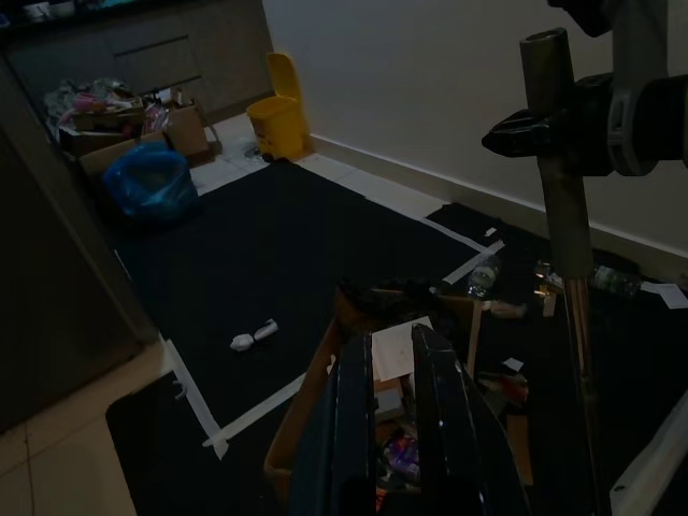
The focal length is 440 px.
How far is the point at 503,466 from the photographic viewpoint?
0.229ft

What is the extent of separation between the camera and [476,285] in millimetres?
1007

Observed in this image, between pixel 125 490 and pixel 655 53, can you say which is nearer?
pixel 655 53

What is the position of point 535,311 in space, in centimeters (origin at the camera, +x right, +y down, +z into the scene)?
(40.9, 11.7, 93.3)

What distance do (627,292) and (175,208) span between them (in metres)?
1.343

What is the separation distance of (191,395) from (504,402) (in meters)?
0.616

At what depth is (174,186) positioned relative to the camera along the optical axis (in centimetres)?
149.6

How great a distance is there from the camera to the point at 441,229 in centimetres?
124.3

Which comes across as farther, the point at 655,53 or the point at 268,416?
the point at 268,416

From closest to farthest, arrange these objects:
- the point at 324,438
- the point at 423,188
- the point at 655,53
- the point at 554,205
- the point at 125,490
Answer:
the point at 324,438 < the point at 655,53 < the point at 554,205 < the point at 125,490 < the point at 423,188

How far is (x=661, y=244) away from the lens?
0.933m

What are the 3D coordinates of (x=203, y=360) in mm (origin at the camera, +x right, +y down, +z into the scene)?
(-319, 232, 972)

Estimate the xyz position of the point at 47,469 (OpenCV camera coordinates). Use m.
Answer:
(-0.569, 0.405, 0.826)

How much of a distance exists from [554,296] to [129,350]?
0.967 metres

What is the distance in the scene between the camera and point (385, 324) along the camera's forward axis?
770mm

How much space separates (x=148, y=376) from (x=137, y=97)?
4.128 ft

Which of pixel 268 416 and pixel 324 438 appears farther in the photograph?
pixel 268 416

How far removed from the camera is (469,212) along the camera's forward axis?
1295 millimetres

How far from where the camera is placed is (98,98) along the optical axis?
1616mm

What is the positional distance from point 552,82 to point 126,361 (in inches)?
40.25

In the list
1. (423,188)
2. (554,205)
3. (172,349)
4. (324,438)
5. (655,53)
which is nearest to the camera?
(324,438)

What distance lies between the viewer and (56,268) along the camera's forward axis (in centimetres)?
84.0

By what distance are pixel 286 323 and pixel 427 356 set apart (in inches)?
37.56
